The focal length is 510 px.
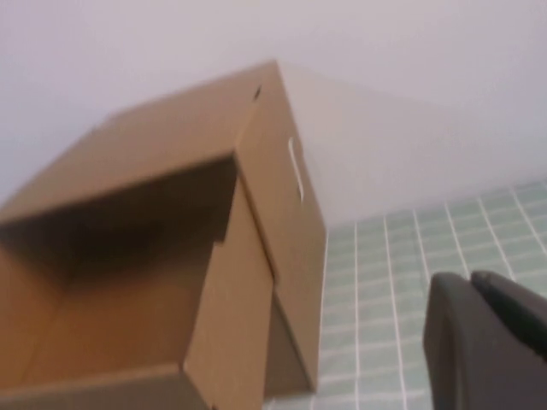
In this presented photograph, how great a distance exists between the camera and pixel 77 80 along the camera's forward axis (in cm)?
78.2

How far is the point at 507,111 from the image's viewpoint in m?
0.74

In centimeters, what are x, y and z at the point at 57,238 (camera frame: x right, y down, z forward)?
(-25.7, 3.4, 64.1)

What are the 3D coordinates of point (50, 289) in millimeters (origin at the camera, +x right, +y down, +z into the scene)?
(-253, 92, 610)

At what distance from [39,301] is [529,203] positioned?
0.66 meters

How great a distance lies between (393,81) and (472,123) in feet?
0.44

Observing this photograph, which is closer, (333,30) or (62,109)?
(333,30)

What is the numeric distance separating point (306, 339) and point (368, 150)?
1.115ft

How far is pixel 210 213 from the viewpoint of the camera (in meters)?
0.66

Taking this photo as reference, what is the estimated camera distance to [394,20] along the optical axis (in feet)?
2.27

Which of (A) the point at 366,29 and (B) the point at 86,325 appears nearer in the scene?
(B) the point at 86,325

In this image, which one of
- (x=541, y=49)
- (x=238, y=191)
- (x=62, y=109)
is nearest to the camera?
(x=238, y=191)

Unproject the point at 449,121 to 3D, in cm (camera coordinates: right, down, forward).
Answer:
(26.6, -13.1, 75.9)

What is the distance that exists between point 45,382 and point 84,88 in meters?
0.45

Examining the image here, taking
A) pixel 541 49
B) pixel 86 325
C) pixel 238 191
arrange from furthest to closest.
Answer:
pixel 541 49, pixel 86 325, pixel 238 191

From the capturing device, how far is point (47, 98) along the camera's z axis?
2.629 ft

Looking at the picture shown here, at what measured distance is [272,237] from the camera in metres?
0.52

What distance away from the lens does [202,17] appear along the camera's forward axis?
716 mm

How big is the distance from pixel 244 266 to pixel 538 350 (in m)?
0.35

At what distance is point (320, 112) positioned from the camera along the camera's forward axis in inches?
30.34

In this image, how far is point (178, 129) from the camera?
596mm

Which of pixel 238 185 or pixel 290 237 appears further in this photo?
pixel 290 237

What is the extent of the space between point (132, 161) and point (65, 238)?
0.592 ft
